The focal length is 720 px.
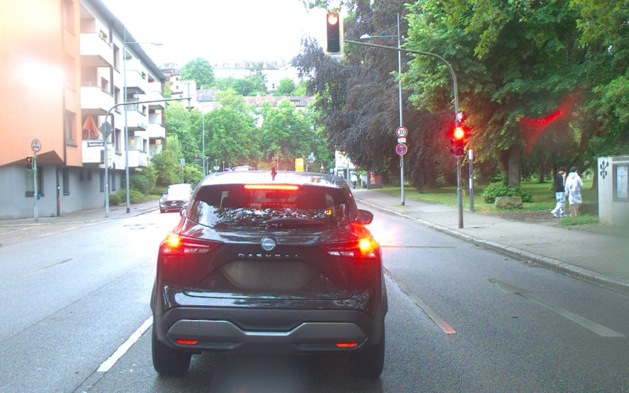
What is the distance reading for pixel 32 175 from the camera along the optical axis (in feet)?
113

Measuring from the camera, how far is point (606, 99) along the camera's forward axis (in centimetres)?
2887

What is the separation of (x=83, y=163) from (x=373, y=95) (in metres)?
20.2

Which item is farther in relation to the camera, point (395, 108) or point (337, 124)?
point (337, 124)

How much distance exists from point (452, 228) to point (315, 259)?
18419 millimetres

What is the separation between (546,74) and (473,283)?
24203 millimetres

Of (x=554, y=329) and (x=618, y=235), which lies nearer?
(x=554, y=329)

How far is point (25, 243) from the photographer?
20.7 metres

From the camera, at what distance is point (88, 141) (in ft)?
127

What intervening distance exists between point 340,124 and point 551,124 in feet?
88.9

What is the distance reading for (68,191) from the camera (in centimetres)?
3743

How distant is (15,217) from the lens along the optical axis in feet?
109

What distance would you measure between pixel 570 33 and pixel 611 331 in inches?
1082

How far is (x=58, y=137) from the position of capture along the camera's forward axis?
3373cm

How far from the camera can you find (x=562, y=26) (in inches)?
1274

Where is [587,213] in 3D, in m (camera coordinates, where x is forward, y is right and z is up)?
(22.13, 8.32, -0.49)

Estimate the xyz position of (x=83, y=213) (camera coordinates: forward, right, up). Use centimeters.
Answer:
(3727, -1197, -87)

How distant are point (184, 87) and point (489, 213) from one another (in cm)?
1582

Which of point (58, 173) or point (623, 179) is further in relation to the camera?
point (58, 173)

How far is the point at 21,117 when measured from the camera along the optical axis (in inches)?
1298

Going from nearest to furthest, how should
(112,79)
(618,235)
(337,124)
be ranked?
(618,235), (112,79), (337,124)

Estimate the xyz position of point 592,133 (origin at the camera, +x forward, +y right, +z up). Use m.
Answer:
(32.27, 12.39, 2.66)

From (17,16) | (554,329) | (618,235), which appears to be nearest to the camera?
(554,329)
